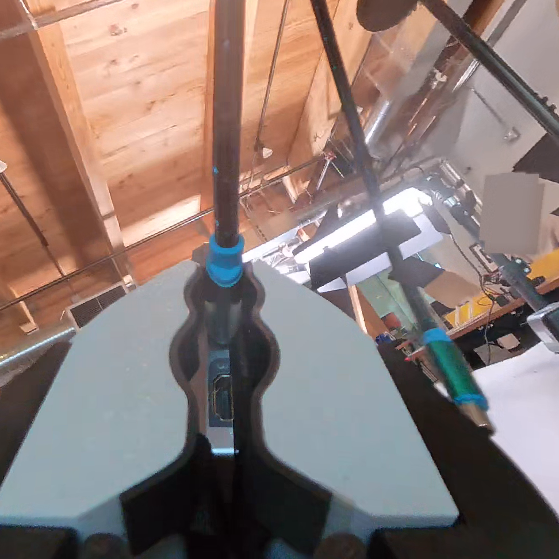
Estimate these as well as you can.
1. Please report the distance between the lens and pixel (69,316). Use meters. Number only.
4.631
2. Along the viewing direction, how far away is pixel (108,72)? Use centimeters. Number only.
322.8
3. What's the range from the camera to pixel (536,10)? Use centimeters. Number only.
478.8
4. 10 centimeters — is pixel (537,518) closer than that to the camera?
Yes.
